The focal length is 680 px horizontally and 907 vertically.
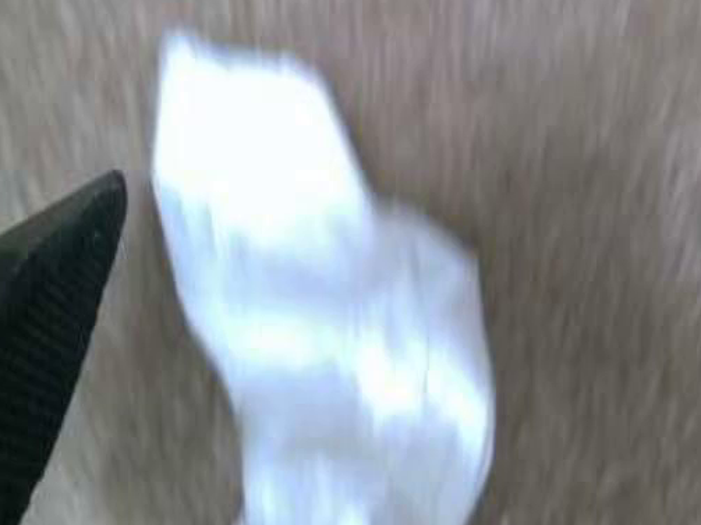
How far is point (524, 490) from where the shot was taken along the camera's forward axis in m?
0.178

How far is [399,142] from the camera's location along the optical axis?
0.178 m

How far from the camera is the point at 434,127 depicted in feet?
0.581

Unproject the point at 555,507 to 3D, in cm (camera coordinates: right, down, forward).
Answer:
(5.3, 4.7, 17.9)

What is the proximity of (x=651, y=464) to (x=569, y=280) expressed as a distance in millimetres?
39

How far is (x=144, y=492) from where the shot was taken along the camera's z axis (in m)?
0.181

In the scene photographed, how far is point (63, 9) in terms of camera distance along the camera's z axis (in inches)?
6.83

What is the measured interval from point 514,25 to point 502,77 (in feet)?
0.034

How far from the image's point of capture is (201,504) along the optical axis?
0.182 m

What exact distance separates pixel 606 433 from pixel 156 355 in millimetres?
116

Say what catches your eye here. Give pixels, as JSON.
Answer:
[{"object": "white tissue", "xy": [328, 334]}]

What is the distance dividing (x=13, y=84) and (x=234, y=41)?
5.9 cm

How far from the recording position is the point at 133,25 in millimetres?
175

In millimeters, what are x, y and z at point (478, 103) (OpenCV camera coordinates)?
(34, -31, 176)

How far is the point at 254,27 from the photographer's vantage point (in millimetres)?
175
